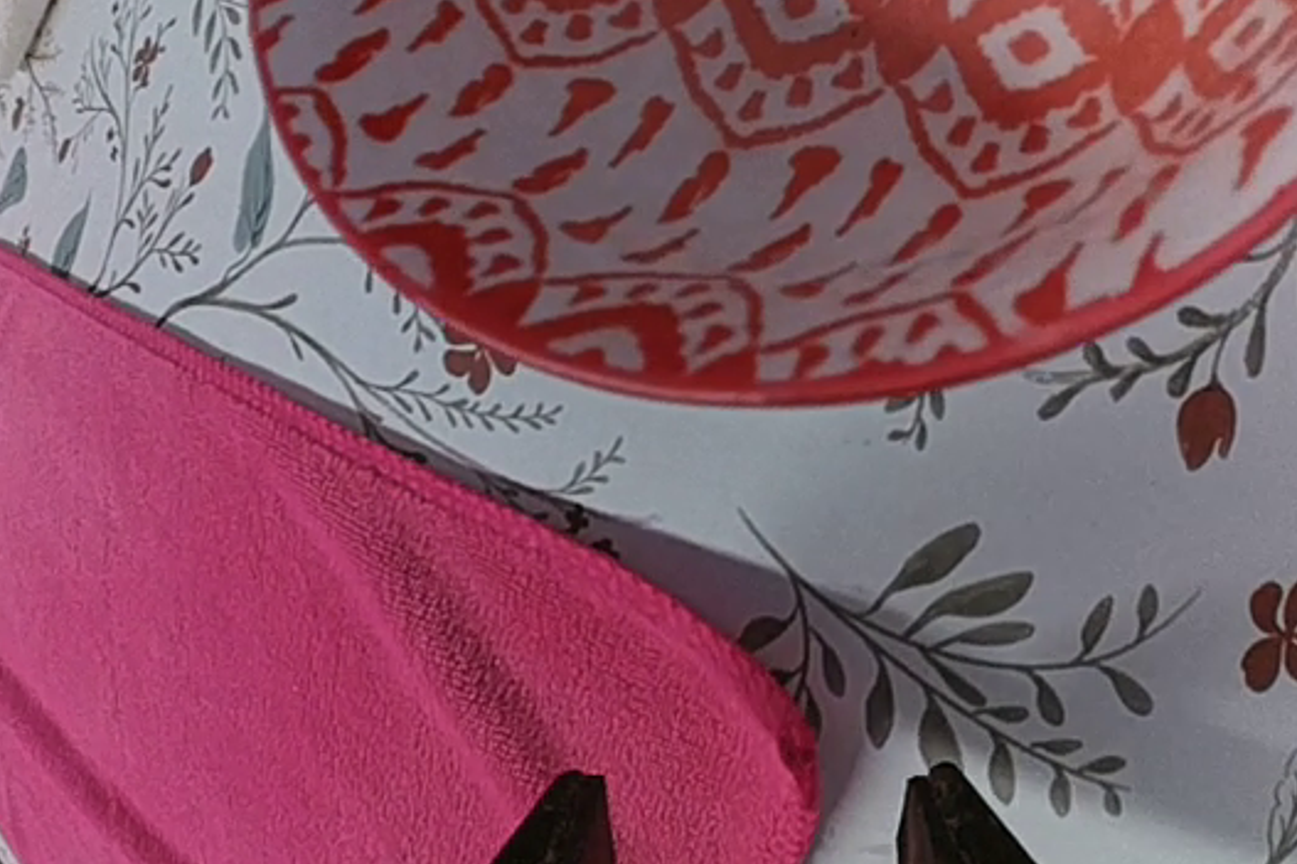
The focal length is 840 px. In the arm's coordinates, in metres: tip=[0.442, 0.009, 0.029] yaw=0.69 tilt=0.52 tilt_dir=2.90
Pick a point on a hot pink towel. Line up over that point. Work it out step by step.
Hot pink towel: pixel (274, 678)
Going straight down, the gripper lands at: (803, 734)
Offset right in the image: about -0.117 m
Offset up in the image: about -0.012 m, after correcting for the viewing angle (in raw pixels, the point is above the landing spot)
Image right, in the arm's axes = (cos(yaw), sin(yaw)) = (cos(0.69), sin(0.69)) = (0.771, 0.637)
Image up, in the arm's axes = (-sin(yaw), cos(yaw)) = (-0.637, 0.771)
Move = offset right * image right + offset up * image up = -0.117 * (0.771, 0.637) + (-0.012) * (-0.637, 0.771) = (-0.083, -0.084) m
New position = tip + move = (0.442, 0.009) + (-0.083, -0.084) = (0.359, -0.075) m
Distance to move = sqrt((-0.083)^2 + (-0.084)^2) = 0.118 m
Lined up before moving (within 0.02 m)? 0.118 >= 0.02, so no
